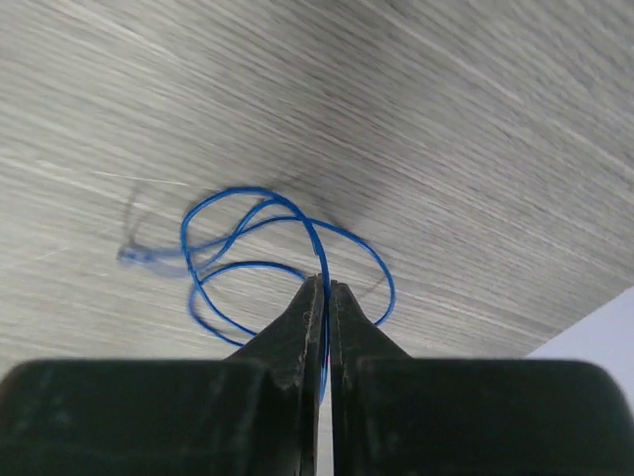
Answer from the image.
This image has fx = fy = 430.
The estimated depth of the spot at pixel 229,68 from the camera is 12 cm.
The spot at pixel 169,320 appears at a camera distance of 20 cm.
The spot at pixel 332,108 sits 13 cm from the camera.
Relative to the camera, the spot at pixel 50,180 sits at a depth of 14 cm.
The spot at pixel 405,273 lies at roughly 18 cm from the camera.
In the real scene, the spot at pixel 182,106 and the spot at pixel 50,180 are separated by 5 cm, point to point.
